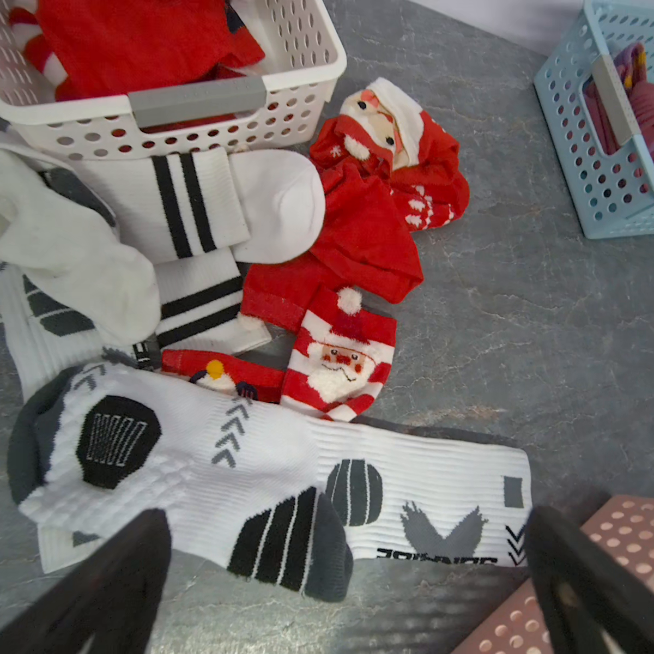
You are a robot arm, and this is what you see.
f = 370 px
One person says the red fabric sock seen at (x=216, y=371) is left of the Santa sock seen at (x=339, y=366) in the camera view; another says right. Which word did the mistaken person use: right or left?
Right.
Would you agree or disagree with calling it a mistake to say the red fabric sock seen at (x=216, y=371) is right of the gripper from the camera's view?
Agree.
